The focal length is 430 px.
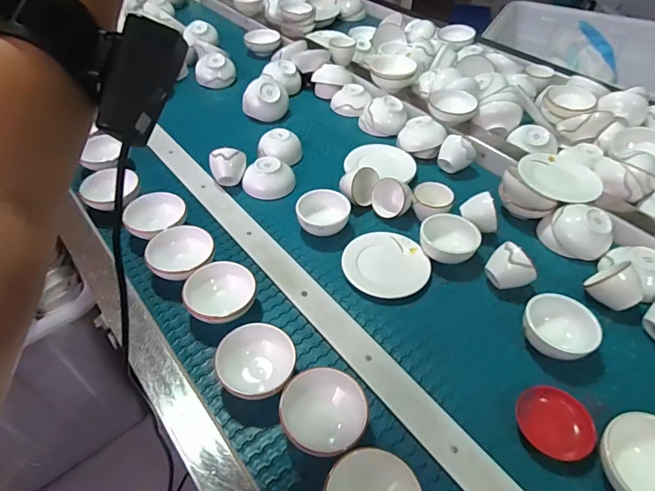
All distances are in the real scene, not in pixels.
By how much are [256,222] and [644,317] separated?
25.67 inches

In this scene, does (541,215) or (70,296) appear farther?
(70,296)

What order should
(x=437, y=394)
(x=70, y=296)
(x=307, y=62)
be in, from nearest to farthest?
(x=437, y=394), (x=70, y=296), (x=307, y=62)

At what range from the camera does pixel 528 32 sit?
204.1 cm

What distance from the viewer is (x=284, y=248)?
0.779m

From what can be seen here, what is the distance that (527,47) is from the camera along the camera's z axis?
2.075 metres

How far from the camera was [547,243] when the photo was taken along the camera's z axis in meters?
0.808

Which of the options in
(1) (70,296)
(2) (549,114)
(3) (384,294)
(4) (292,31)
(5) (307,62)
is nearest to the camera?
(3) (384,294)

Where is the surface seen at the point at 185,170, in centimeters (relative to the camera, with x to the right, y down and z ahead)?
(-30.4, -16.1, 92.5)

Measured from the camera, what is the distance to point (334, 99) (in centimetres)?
112.3

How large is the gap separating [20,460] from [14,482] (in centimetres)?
5.9

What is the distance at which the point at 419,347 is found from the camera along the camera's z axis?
652 millimetres

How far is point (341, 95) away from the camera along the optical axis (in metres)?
1.111

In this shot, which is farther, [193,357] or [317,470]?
[193,357]

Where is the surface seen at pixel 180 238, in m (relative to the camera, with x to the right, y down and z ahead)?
(-0.251, -0.011, 0.735)

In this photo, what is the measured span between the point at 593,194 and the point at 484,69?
1.583 ft

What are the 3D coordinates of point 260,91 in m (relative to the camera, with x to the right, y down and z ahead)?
(-0.162, -0.367, 1.044)

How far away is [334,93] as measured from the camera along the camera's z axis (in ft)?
3.750

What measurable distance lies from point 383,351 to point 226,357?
0.754 feet

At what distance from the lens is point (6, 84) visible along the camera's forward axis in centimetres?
22.5

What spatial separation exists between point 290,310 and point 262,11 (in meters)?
1.181

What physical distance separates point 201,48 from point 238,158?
1.729 ft
